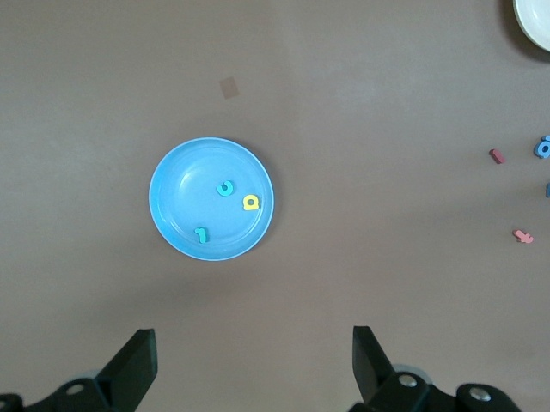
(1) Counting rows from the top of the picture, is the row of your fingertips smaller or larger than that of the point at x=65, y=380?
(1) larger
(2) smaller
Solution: 2
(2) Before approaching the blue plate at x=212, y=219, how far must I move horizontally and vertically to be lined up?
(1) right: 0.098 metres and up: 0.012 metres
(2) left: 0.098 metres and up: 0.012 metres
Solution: 2
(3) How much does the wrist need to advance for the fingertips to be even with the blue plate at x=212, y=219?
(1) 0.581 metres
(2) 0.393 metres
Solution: 2
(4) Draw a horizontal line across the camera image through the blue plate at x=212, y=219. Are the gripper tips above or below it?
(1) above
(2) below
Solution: 2
